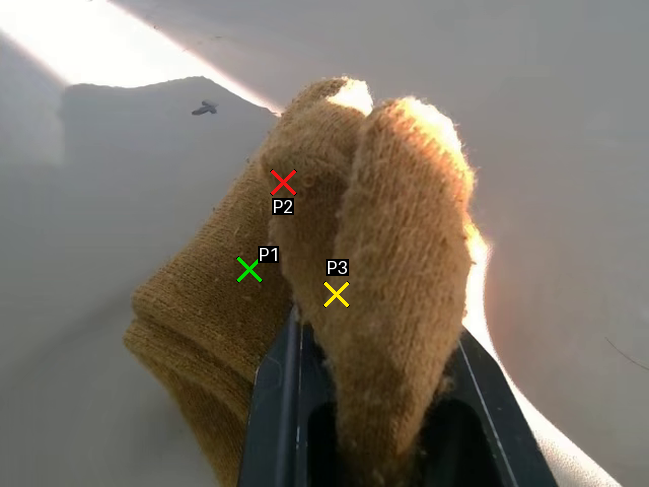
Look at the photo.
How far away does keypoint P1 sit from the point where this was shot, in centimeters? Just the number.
8.9
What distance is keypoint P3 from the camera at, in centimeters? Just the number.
5.8
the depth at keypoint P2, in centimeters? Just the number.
6.4
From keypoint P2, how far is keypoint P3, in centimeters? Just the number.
2.0
